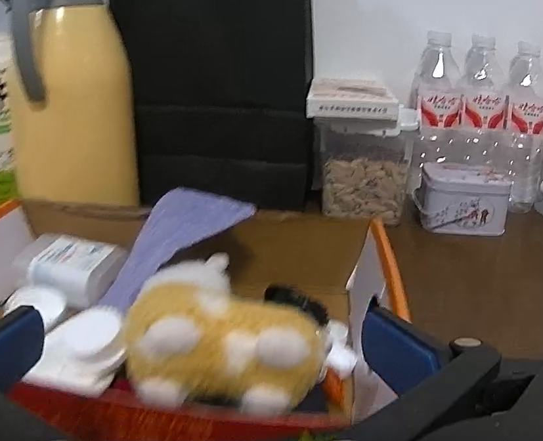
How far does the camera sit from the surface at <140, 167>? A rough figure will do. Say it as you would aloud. sixty-one centimetres
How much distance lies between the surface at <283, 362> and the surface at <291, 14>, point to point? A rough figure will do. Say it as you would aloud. forty centimetres
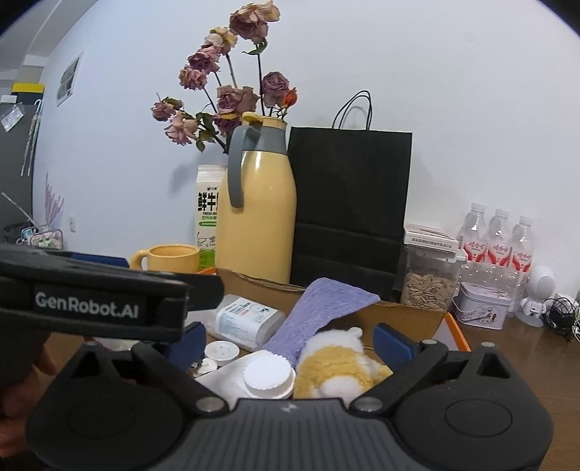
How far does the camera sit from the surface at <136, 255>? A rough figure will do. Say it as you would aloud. forty-four centimetres
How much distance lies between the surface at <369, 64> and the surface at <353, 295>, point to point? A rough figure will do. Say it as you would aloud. fifty-six centimetres
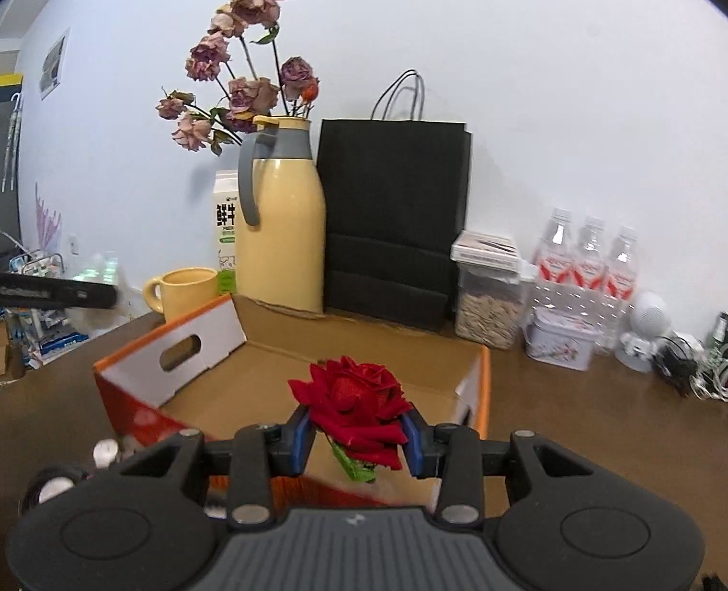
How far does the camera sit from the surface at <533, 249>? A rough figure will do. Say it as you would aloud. fifty-eight centimetres
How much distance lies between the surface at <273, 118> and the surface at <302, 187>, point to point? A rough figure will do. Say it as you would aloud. eleven centimetres
